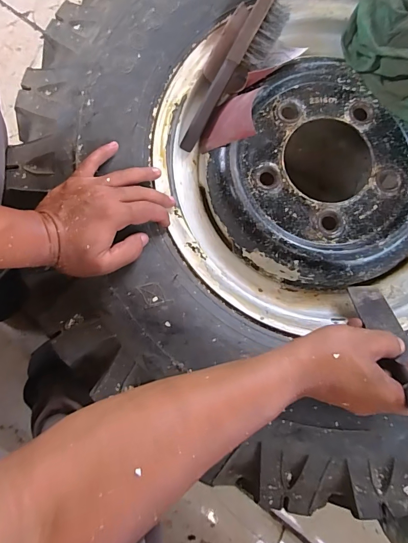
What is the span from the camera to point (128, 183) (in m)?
0.389

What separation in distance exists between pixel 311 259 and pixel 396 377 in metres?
0.153

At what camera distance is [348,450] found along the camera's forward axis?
1.269ft

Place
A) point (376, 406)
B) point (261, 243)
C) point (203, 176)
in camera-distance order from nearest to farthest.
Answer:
point (376, 406) → point (261, 243) → point (203, 176)

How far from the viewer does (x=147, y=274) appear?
398 mm

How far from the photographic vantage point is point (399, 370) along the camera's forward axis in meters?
0.339

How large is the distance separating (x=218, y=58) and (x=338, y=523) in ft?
2.259

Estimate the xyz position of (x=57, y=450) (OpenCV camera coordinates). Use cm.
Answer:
(-9.4, 11.2, 25.5)

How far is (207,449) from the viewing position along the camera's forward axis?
277 mm

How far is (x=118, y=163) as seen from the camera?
401mm

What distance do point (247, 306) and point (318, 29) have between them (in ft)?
1.297

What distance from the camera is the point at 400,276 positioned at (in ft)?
1.523

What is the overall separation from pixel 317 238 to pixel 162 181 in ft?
0.676

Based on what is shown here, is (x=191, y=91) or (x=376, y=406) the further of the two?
(x=191, y=91)

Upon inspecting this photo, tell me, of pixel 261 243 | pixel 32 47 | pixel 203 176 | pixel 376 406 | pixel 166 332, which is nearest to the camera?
pixel 376 406

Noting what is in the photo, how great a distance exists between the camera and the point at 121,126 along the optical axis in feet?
1.330

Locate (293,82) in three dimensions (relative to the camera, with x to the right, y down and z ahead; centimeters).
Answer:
(11.9, -25.5, 44.4)

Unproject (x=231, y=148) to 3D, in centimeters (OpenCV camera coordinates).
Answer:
(3.4, -15.8, 43.1)

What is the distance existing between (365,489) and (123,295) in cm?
31.4

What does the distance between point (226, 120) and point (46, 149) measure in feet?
0.706

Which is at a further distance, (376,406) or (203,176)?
(203,176)

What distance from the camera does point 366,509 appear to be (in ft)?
1.301

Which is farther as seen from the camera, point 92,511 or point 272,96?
point 272,96
